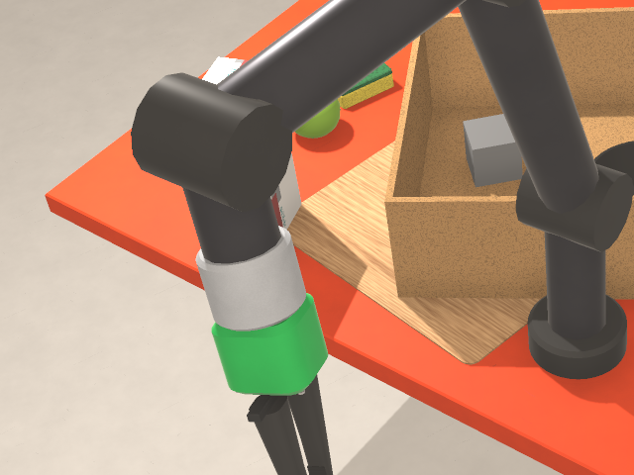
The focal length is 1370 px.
Input: Find the real distance, not the image one, between pixel (475, 36) and the cube at (491, 150). Answer in meters. Leave out the unit.
Output: 0.47
Input: Tell me the distance between the camera and the cube at (491, 150). Answer in meters. Leave out the unit.
Output: 1.37
Input: How far is it from pixel (570, 75) over to pixel (448, 89), in meters? Leave out the unit.
Output: 0.13
Input: What's the depth of pixel (160, 281) in this frame, in meters? Leave out the unit.
Output: 2.45
Input: How much further from the camera does pixel (142, 64) appear to be than pixel (525, 53), in meters? Leave out the unit.
Output: 2.07
Input: Estimate depth: pixel (448, 89). Answer in meters. Leave out the unit.
Output: 1.49
Input: Check: pixel (580, 1) nearer than 3 m to camera? (Y/N)
Output: Y.
Input: Which is nearest the camera out of pixel (475, 36) and pixel (570, 75)?
Output: pixel (475, 36)
